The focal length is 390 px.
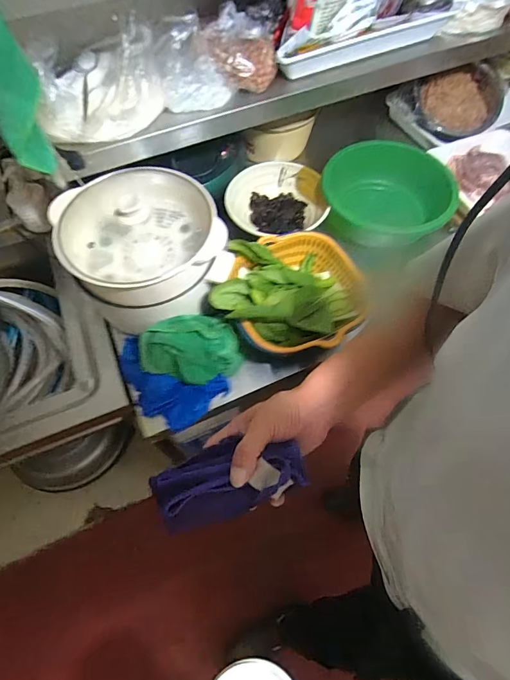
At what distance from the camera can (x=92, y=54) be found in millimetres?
710

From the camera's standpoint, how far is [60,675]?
109.1cm

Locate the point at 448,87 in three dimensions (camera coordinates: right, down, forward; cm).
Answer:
(45.8, -60.0, 92.5)

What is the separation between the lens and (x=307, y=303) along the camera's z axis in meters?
0.668

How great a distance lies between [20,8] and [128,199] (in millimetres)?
279

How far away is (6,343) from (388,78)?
1.010m

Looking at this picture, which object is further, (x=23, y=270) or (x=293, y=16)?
(x=23, y=270)

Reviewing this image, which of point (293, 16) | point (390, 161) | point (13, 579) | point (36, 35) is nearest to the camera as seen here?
point (36, 35)

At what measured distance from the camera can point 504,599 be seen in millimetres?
278

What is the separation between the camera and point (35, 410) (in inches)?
27.44

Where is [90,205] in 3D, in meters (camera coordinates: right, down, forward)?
(-0.291, -0.236, 0.688)

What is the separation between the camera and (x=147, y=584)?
124.3 cm

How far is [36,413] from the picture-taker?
0.692 m

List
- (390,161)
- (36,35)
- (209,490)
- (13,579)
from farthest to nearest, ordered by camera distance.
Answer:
(13,579), (390,161), (36,35), (209,490)

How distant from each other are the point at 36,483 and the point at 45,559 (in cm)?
26.3

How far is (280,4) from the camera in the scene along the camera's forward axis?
0.684 metres

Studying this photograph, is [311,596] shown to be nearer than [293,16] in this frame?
No

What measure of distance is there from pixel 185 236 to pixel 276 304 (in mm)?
224

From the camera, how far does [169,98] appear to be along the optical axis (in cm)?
65.9

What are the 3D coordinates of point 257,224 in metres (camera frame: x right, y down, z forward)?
(0.005, -0.252, 0.851)

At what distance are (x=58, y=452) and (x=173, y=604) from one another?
606 millimetres

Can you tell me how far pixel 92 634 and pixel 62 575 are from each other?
189mm

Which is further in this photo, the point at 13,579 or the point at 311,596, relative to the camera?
the point at 311,596
